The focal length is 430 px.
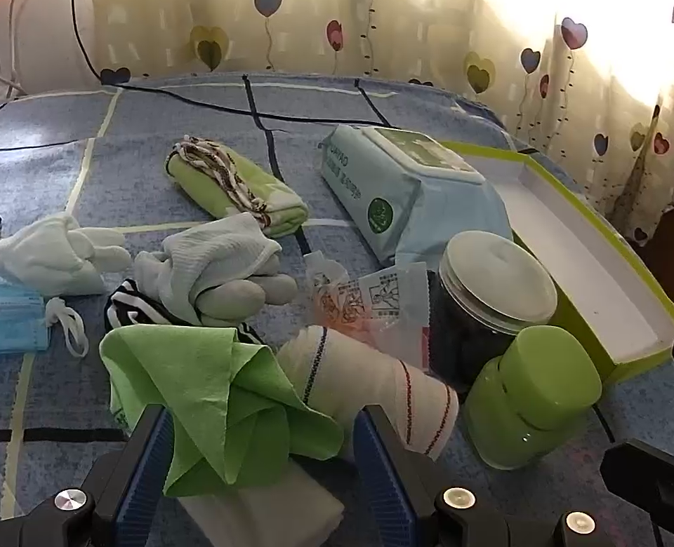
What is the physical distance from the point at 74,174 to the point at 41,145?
0.302 ft

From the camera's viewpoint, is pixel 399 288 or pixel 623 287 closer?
pixel 399 288

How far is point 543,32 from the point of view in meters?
0.63

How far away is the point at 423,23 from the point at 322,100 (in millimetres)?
238

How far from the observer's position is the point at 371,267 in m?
0.29

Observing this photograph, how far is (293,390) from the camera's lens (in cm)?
14.8

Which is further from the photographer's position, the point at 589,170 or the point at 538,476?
the point at 589,170

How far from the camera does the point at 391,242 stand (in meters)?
0.28

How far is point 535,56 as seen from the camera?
2.064 ft

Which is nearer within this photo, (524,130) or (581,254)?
(581,254)

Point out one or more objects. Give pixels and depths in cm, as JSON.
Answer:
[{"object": "folded white cloth", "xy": [274, 527], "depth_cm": 13.8}, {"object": "rolled green towel", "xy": [239, 183], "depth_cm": 27.8}, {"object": "crumpled green cloth", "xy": [225, 397], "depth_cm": 13.4}]

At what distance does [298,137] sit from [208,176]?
14.8 centimetres

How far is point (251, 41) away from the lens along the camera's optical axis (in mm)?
561

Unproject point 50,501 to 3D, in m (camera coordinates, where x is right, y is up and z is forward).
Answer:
(-0.054, -0.044, 0.061)

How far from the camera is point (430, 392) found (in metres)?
0.17

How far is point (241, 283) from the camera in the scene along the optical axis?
0.17m

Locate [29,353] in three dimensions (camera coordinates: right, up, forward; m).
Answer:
(-0.160, -0.041, 0.182)

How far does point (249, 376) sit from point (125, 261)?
0.12 metres
